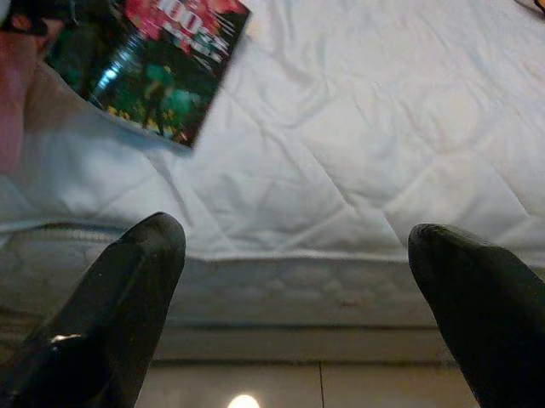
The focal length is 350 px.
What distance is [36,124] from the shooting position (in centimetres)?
30.2

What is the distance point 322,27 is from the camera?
41.8cm

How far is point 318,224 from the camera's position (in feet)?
1.06

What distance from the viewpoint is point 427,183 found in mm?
329

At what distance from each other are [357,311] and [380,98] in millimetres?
284

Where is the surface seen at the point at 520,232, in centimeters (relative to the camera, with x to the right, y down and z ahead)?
(25.2, 3.1, 34.4)

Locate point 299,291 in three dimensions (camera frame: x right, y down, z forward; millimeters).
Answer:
(34, 108, 412)

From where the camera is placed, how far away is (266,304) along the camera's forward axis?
17.67 inches

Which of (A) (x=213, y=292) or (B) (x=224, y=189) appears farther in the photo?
(A) (x=213, y=292)

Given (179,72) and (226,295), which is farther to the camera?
(226,295)

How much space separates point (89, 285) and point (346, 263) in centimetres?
31.8

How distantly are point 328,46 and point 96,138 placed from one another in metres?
0.27

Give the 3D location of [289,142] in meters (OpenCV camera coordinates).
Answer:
(0.017, -0.056, 0.324)

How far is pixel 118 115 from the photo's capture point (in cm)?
29.9

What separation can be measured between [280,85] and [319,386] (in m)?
0.68

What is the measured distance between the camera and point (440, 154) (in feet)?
1.10

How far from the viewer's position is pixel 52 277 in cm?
38.4

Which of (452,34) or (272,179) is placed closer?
(272,179)

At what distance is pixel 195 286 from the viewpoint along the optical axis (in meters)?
0.40

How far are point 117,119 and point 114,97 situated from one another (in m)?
0.02

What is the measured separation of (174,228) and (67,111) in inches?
10.86
